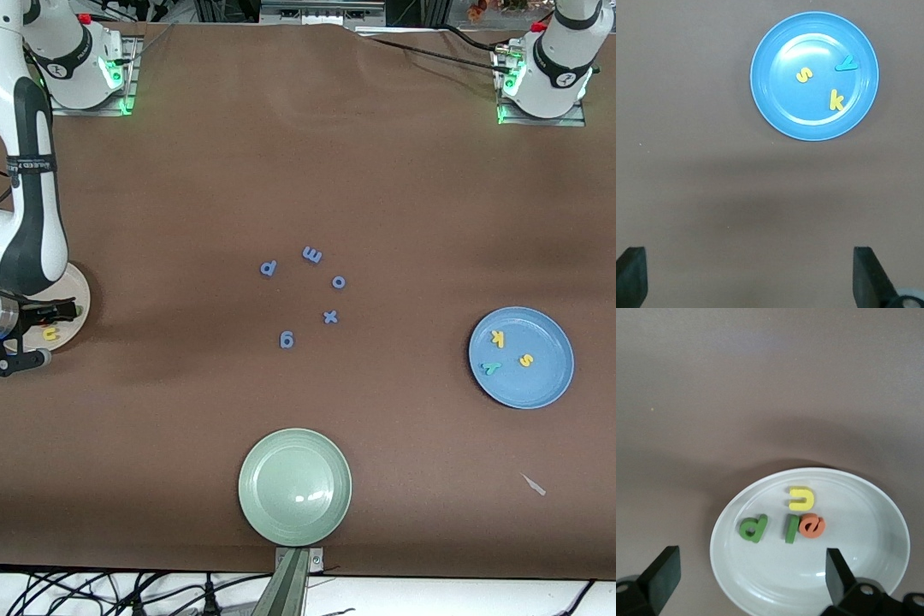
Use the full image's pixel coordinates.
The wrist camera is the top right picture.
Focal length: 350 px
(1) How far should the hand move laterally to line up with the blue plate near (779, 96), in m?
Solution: right by 0.020
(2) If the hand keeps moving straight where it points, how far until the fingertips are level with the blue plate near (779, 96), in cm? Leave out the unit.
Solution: 39.8
